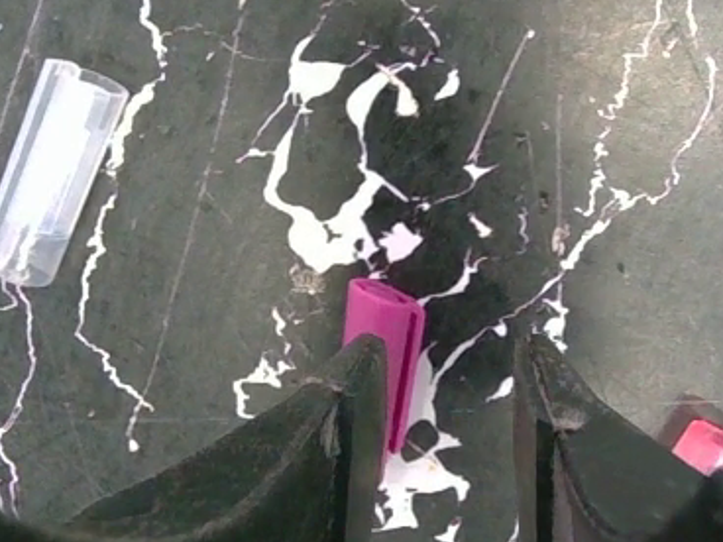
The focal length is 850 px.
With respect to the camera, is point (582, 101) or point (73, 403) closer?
point (582, 101)

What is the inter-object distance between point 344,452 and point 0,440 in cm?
9.5

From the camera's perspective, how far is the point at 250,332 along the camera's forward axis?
171 mm

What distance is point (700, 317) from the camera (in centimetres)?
15.8

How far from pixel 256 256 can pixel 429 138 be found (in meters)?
0.040

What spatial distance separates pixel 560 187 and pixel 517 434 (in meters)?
0.048

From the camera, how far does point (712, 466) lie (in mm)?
160

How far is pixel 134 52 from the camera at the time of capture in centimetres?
15.9

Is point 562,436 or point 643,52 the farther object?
point 643,52

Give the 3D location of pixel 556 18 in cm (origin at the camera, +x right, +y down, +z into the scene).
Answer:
(3.5, -4.5, 14.6)

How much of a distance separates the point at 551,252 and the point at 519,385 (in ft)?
0.087

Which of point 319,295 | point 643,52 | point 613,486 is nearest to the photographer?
point 613,486

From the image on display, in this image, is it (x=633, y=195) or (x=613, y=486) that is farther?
(x=633, y=195)

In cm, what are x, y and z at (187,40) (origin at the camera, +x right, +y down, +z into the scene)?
(-3.0, -4.1, 15.7)

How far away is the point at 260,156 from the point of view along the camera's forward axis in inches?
6.34

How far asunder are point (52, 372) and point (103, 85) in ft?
0.193

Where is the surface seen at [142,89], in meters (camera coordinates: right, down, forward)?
(-0.039, -0.033, 0.160)

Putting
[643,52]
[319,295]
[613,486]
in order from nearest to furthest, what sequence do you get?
[613,486]
[643,52]
[319,295]

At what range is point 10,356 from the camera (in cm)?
18.0

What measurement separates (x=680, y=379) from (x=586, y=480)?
0.092 m

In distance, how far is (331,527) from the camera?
111 millimetres

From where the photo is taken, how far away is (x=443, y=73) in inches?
5.98

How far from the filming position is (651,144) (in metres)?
0.150
